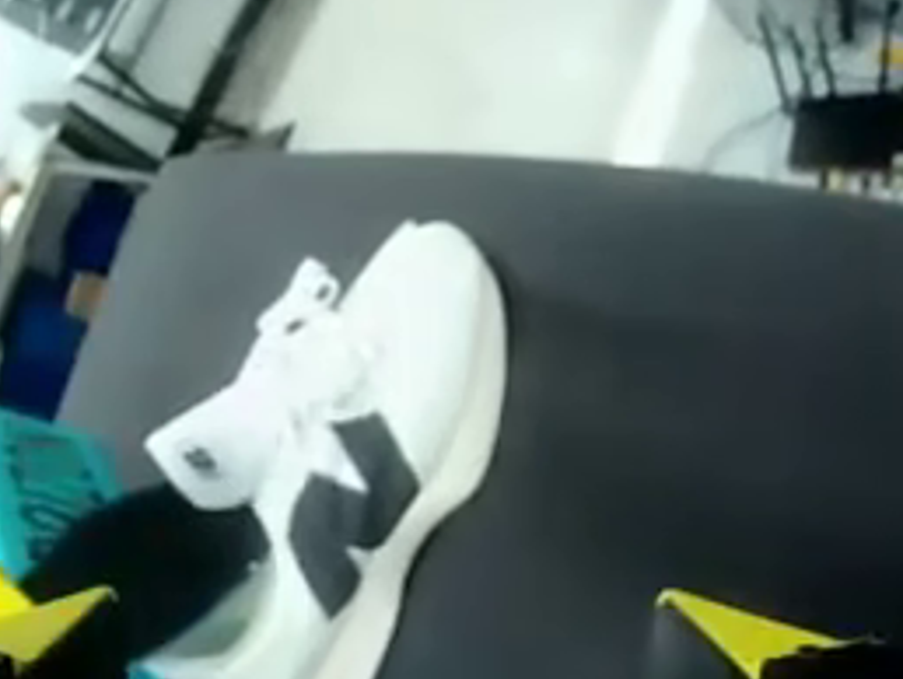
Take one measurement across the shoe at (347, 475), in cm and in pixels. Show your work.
Physical size ≈ 13.4 cm
Endpoints: (208, 401), (440, 524)
Size in the image = sqrt((440 - 208)^2 + (524 - 401)^2) = 263 px
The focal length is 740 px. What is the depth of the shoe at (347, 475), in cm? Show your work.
Distance from the camera = focal length * physical size / size in the image = 740 * 13.4 / 263 = 37.7 cm
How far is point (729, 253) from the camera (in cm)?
30.9
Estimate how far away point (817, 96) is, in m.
0.947
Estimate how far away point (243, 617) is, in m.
0.357
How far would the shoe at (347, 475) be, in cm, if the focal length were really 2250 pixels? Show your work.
Distance from the camera = focal length * physical size / size in the image = 2250 * 13.4 / 263 = 114.6 cm
